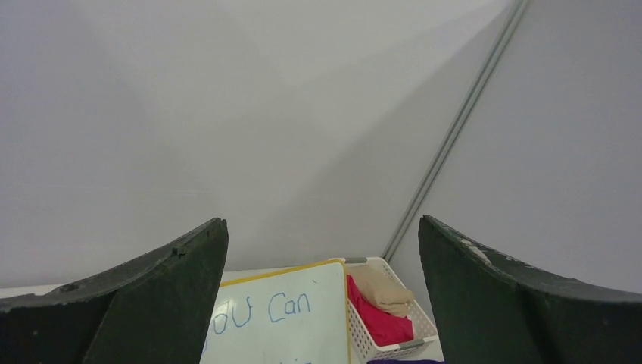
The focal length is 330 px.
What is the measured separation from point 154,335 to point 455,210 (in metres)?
0.999

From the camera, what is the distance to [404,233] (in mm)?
1148

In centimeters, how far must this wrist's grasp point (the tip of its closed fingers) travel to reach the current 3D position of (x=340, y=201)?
80.3

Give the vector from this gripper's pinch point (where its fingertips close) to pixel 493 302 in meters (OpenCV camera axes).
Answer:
(0.043, 0.011, -0.069)

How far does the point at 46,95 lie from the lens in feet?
1.701

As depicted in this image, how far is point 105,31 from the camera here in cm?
50.9

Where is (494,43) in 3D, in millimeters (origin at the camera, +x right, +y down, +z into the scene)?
(466, -385, 897)

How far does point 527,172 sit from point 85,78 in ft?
3.146

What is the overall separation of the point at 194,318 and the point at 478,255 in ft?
0.307

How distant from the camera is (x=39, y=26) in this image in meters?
0.473

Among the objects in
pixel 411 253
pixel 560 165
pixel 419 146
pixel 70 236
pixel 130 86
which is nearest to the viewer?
pixel 130 86

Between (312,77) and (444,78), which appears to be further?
(444,78)

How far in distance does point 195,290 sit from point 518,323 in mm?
96

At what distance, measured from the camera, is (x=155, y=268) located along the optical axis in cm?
8.9

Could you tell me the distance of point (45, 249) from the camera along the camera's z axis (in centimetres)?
64.4

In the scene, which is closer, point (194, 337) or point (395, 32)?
point (194, 337)

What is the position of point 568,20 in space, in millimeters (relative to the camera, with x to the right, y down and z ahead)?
(570, -384, 763)

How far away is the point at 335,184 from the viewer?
908 mm

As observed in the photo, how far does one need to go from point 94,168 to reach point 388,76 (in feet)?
2.155

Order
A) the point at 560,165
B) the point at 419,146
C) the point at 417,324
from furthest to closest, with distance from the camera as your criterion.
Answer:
the point at 419,146, the point at 417,324, the point at 560,165

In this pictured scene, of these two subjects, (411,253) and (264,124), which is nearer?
(264,124)

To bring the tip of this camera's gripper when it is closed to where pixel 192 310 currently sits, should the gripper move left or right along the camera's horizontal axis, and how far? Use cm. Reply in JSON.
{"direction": "left", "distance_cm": 4.3}

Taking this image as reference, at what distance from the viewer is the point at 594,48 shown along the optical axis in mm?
717

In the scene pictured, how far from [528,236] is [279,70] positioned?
714 mm

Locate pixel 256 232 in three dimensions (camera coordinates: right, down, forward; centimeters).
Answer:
(-18.6, 13.1, 86.9)

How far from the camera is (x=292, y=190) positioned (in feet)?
2.792

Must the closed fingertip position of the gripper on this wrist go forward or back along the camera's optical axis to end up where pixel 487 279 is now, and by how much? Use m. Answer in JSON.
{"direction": "back", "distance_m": 0.067}
